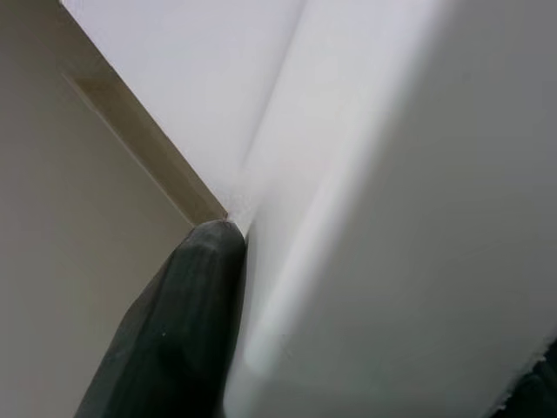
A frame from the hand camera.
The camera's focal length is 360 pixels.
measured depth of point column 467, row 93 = 1.8 inches
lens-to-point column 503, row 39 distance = 1.7 inches
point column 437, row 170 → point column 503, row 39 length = 0.7 inches
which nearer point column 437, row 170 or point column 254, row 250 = point column 437, row 170
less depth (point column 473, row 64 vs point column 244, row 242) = point column 473, row 64
